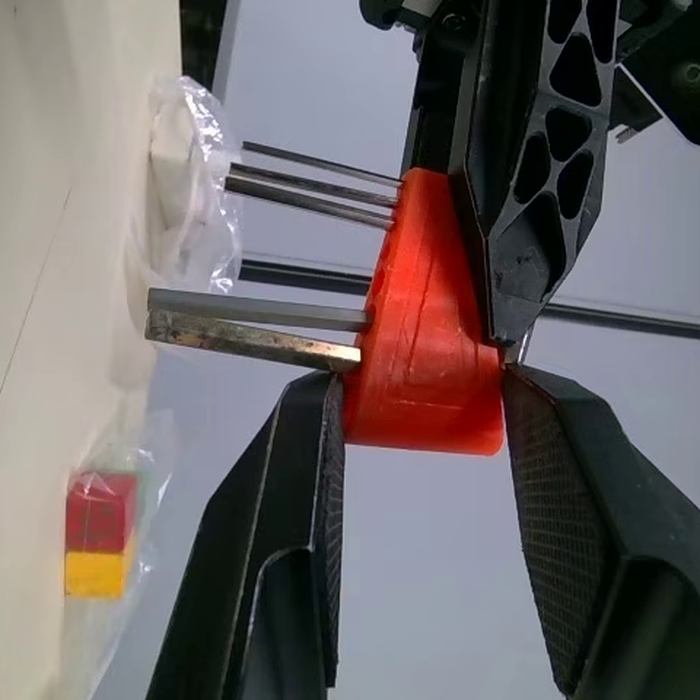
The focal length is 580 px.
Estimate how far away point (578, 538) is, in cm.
6.5
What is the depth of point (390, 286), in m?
0.097
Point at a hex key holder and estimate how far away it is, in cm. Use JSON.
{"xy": [425, 352], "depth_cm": 9.5}
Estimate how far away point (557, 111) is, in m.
0.100
